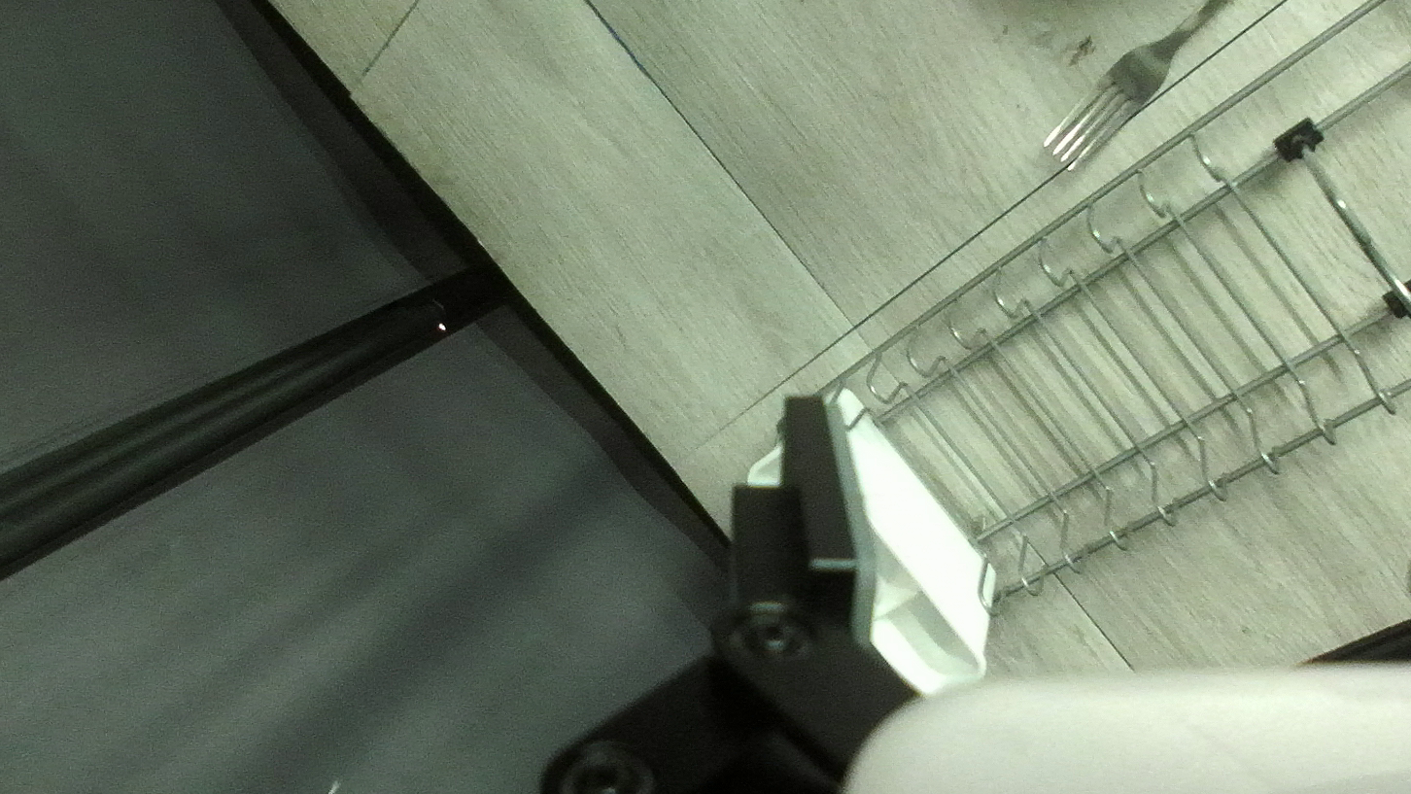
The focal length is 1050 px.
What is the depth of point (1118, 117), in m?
0.502
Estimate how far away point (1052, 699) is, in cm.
7.9
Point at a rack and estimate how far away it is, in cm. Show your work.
Pixel: (1118, 375)
Edge pixels: (1165, 142), (1359, 416)
Apparent size = √((1359 - 1165)² + (416 - 142)²) = 336 px
Real size ≈ 16.3 cm
Distance from the camera = focal length · real size / apparent size = 1050 · 16.3 / 336 = 50.9 cm
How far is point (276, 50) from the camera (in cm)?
69.8
